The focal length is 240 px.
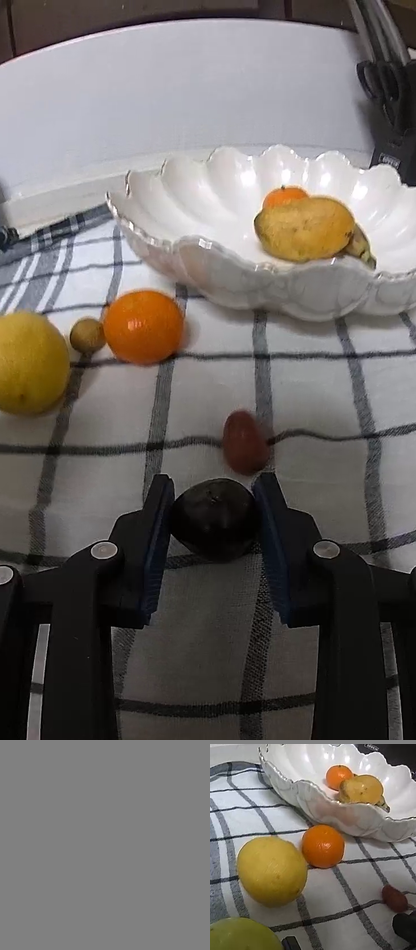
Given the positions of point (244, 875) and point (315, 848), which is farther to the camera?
point (315, 848)

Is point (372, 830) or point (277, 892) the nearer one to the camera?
point (277, 892)

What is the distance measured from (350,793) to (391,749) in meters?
0.247

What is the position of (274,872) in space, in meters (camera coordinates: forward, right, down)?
(0.167, -0.028, 0.018)

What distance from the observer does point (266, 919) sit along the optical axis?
18.3cm

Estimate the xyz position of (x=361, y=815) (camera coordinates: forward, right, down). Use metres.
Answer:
(0.239, 0.052, -0.033)

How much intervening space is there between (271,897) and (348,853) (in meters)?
0.134

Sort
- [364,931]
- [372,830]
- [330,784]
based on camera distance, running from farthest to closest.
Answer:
[330,784]
[372,830]
[364,931]

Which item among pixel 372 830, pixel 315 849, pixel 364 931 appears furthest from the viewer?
pixel 372 830

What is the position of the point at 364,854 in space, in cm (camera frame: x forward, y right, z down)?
(28.5, 6.5, 0.8)

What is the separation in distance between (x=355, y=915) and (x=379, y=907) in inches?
1.26

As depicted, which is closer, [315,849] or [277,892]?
[277,892]

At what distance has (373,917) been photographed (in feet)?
0.697

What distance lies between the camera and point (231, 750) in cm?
41.8

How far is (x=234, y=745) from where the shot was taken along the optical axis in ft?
1.362

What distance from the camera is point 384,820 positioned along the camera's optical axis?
0.242 meters

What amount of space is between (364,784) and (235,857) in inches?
8.50

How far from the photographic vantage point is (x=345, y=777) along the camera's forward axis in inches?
14.72

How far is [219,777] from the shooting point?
1.218ft

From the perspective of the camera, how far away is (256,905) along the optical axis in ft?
0.625

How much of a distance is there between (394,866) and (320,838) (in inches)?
4.40

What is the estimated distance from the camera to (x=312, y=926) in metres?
0.189

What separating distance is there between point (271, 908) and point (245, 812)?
0.512 ft
